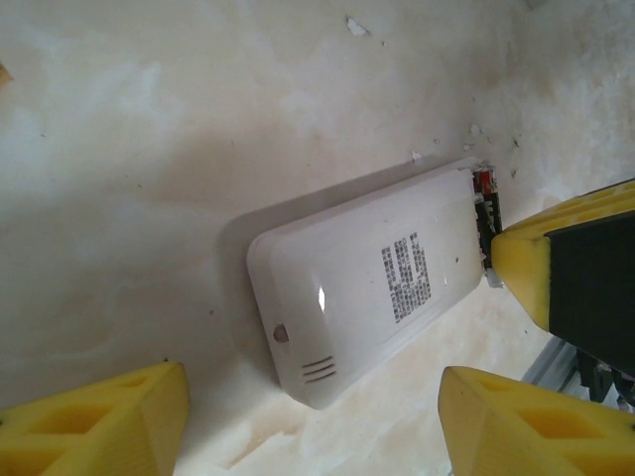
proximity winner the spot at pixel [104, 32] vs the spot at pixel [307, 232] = the spot at pixel [104, 32]
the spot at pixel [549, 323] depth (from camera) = 13.7 cm
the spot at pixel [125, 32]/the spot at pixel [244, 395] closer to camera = the spot at pixel [125, 32]
